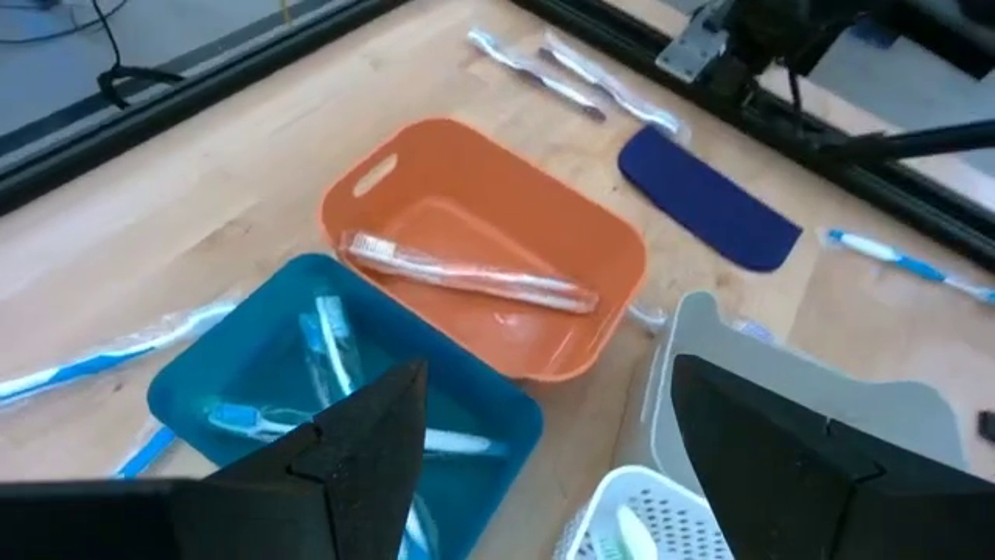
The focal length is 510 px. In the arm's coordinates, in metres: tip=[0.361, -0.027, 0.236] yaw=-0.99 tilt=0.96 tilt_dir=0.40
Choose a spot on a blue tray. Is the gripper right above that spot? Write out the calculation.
Blue tray: pixel (243, 366)
Going straight down, the gripper lands at: (430, 523)
Offset right in the image ≈ -0.123 m
Offset up in the image ≈ 0.088 m
Image right, in the arm's axes = (cos(yaw), sin(yaw)) = (cos(-0.99), sin(-0.99)) = (0.549, -0.836)
Image up, in the arm's axes = (-sin(yaw), cos(yaw)) = (0.836, 0.549)
Move = offset right × image right + offset up × image up = -0.123 × (0.549, -0.836) + 0.088 × (0.836, 0.549) = (0.006, 0.151) m
New position = tip + move = (0.361, -0.027) + (0.006, 0.151) = (0.367, 0.124) m
Length of the move = √(0.006² + 0.151²) = 0.151 m
Lined up (within 0.02 m)? 0.151 ≥ 0.02, so no
